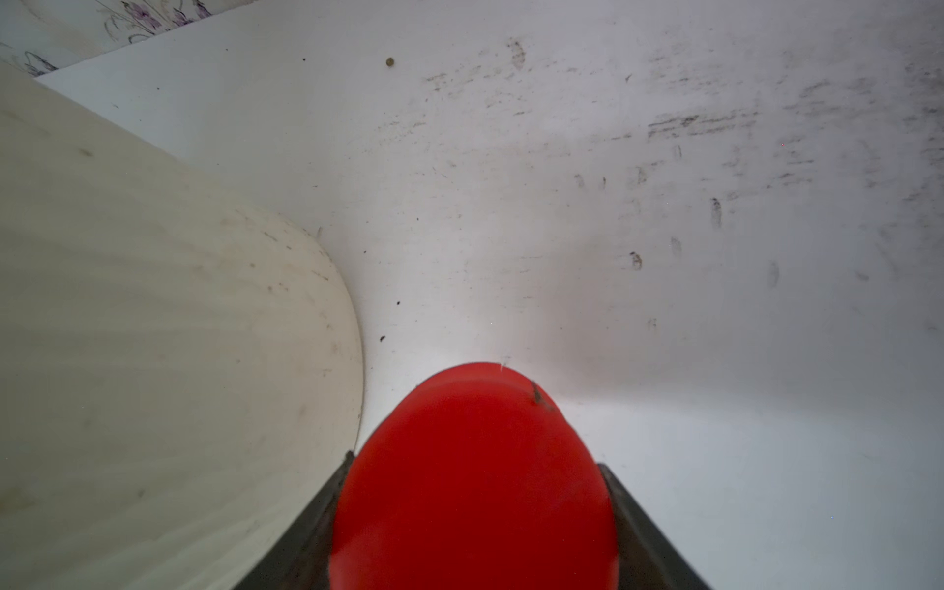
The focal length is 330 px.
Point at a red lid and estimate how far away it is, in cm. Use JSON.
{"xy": [473, 502], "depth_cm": 7.1}
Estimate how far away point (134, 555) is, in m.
0.085
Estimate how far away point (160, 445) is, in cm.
8.7
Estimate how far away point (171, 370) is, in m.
0.091
